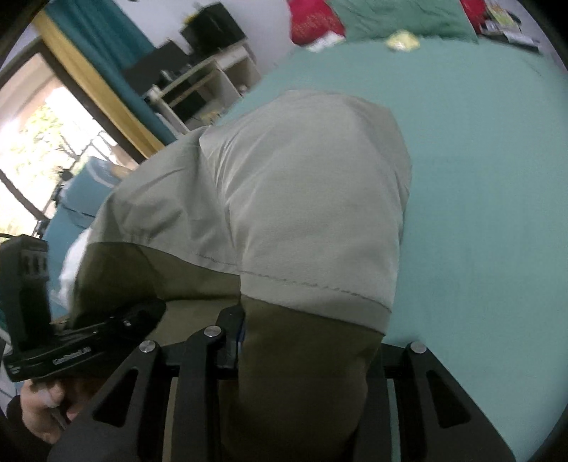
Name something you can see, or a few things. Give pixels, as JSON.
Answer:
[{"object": "green sheet", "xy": [479, 177]}]

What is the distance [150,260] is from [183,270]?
0.085 ft

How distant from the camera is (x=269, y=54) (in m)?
1.30

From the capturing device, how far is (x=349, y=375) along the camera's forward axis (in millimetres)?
51

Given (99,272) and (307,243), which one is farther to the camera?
(99,272)

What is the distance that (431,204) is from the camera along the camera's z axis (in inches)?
5.71

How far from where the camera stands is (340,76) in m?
0.39

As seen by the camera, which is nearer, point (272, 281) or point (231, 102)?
point (272, 281)

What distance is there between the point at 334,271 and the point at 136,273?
0.12 meters

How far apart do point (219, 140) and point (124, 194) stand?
0.07m

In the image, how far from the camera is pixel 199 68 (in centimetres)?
102.9

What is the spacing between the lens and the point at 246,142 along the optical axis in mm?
102

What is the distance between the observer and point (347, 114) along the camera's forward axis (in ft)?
0.29

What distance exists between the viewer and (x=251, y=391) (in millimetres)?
57

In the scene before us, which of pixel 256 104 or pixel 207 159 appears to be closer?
pixel 207 159

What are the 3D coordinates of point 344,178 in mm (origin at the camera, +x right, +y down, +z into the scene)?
(22, -20, 73)

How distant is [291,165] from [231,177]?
1.35 inches

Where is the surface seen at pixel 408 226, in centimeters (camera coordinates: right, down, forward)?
(9.6, -0.7, 14.7)
